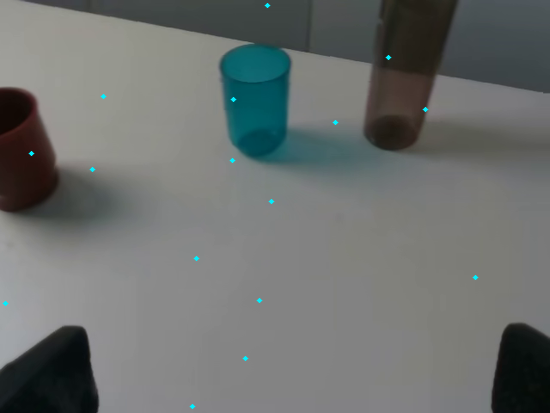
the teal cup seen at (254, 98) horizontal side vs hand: left
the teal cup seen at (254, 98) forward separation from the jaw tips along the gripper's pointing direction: 309 mm
